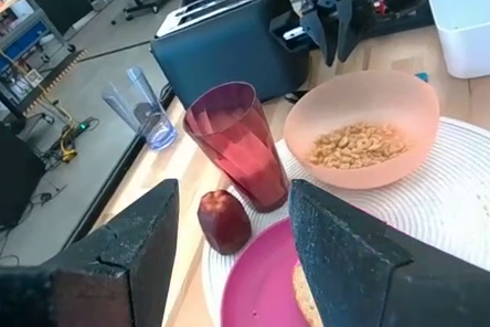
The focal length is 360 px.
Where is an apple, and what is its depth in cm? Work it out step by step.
Location: (224, 221)
Edge pixels: (203, 231), (244, 211)
Span in pixels = sqrt((244 - 203)^2 + (231 - 211)^2) = 46 px
Actual span ≈ 5.3 cm
Distance = focal length * actual span / span in pixels = 360 * 5.3 / 46 = 41.5 cm
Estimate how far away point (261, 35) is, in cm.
54.2
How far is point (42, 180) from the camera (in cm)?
267.2
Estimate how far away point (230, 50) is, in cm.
57.1
